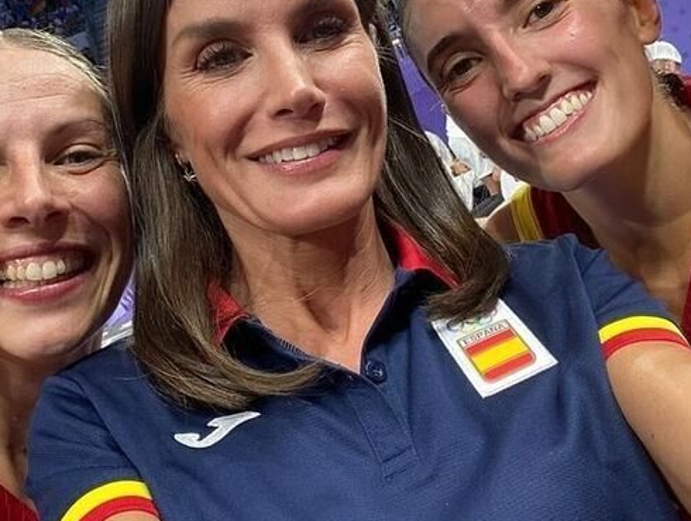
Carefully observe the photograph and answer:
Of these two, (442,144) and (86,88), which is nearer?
(86,88)

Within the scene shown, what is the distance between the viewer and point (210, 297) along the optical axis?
5.19ft

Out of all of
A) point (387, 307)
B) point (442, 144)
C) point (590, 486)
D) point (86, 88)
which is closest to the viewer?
point (590, 486)

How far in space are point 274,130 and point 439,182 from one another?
442 millimetres

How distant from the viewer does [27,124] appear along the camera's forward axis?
5.43 feet

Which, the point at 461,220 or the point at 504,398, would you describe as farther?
the point at 461,220

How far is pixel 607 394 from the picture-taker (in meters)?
1.33

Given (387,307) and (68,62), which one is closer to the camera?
(387,307)

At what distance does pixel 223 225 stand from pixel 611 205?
30.7 inches

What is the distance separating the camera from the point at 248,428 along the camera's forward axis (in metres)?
1.35

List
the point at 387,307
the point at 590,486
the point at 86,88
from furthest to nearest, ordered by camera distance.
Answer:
1. the point at 86,88
2. the point at 387,307
3. the point at 590,486

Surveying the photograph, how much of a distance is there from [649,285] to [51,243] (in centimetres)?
115

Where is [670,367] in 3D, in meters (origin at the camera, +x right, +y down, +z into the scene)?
(0.43, 0.14, 1.28)

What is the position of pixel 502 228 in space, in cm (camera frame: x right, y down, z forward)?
(40, -9, 240)

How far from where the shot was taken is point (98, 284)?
5.71 feet

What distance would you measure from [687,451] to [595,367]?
0.18m

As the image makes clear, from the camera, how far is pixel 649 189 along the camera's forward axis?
1.79 metres

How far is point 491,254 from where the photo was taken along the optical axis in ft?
5.15

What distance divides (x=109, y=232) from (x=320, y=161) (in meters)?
0.52

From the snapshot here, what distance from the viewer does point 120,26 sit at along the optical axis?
5.23 feet

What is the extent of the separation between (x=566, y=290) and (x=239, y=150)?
0.56 meters

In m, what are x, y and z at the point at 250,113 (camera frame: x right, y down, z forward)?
(-0.15, -0.23, 1.44)

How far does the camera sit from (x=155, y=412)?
54.8 inches
